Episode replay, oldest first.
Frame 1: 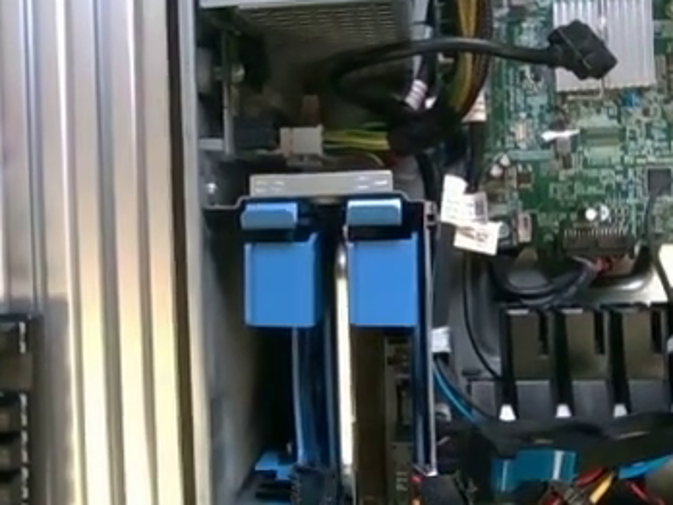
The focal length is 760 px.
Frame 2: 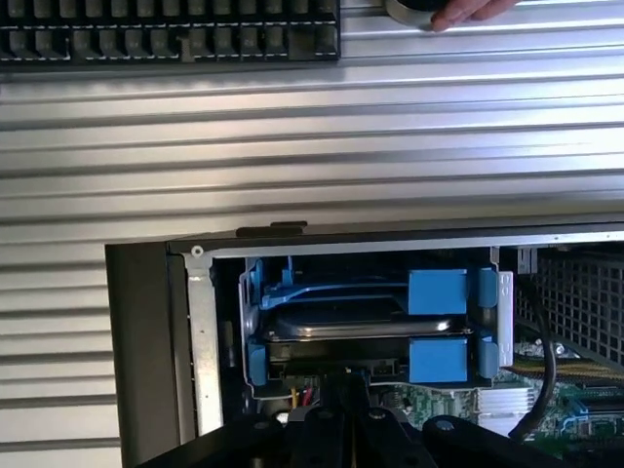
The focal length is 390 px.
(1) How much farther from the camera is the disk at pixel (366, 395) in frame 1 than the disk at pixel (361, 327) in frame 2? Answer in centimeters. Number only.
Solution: 6.1
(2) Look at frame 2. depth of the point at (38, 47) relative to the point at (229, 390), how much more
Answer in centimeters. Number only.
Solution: 11.4
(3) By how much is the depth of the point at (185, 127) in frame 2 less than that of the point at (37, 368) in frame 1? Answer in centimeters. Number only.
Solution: 8.0
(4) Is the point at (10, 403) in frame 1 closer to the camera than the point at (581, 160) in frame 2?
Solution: No.
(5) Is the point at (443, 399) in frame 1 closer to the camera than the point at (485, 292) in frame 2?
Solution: No.
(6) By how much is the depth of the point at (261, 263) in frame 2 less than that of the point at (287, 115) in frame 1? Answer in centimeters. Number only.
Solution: 10.2
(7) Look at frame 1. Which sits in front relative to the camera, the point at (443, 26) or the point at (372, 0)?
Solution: point at (372, 0)
